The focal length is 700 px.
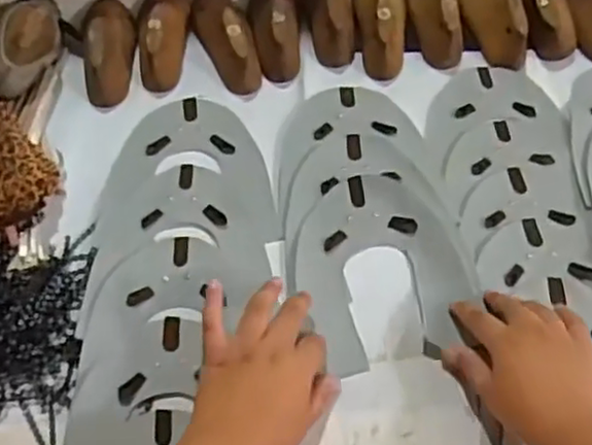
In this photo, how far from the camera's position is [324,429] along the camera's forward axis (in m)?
0.504

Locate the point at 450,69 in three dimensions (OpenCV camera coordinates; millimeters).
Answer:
(152, -151, 685)

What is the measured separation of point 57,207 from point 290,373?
270 mm

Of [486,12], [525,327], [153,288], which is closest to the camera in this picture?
[525,327]

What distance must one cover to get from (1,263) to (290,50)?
12.90 inches

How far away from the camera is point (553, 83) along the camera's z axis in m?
0.685

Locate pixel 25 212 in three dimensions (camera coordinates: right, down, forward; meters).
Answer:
(-0.212, -0.008, 0.542)

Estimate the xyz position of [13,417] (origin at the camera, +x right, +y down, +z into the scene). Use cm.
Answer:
(-20.4, 14.1, 50.3)

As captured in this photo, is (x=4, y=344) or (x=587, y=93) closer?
(x=4, y=344)

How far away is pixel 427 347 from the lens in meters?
0.534

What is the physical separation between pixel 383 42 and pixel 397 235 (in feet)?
0.635

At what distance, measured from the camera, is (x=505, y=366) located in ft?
1.541

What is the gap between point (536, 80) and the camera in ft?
2.253

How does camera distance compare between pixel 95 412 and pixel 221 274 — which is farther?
pixel 221 274

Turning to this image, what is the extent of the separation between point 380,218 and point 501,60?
0.773 ft

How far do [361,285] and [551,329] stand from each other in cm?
14.9

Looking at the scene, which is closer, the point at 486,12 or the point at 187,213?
the point at 187,213

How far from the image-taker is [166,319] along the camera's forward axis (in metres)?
0.544

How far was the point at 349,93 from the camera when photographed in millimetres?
671

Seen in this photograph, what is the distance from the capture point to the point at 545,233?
1.945 ft

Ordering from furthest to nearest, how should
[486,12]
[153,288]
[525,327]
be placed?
[486,12], [153,288], [525,327]

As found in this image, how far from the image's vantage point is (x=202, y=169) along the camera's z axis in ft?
2.031

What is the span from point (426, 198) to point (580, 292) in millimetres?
143
